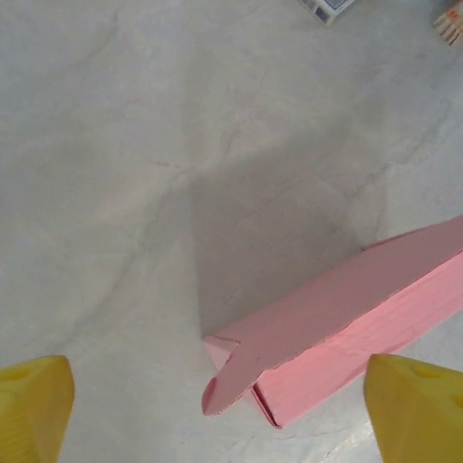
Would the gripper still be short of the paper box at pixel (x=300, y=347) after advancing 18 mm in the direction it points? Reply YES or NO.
YES

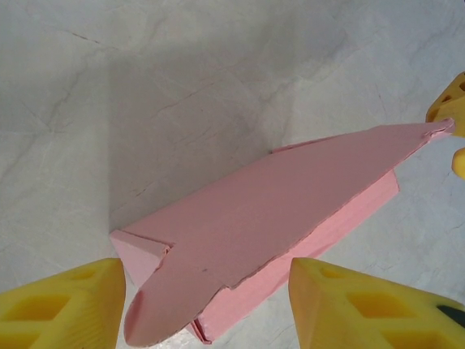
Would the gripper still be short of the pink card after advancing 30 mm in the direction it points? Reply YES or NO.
NO

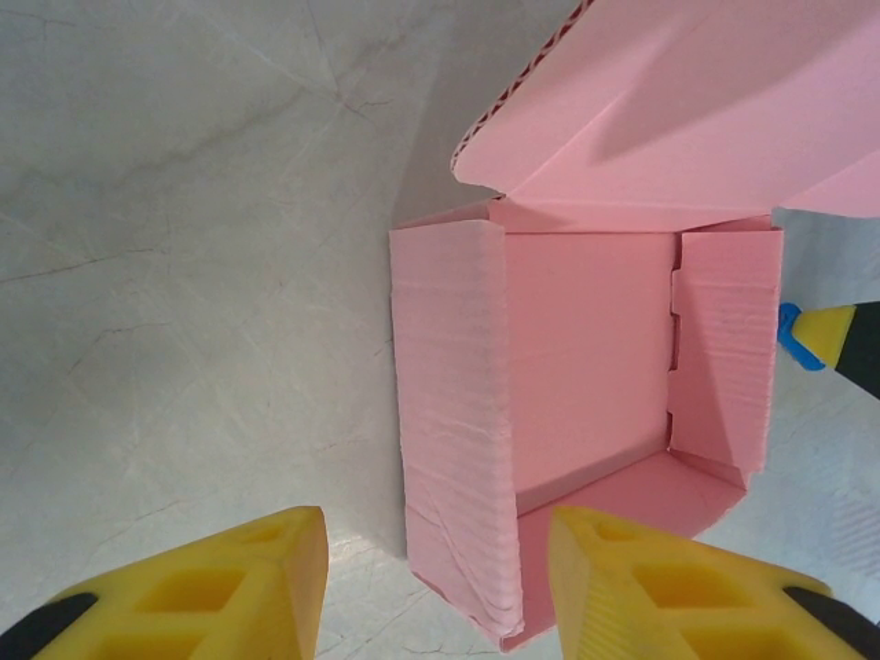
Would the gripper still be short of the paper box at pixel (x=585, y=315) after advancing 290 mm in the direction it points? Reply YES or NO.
NO

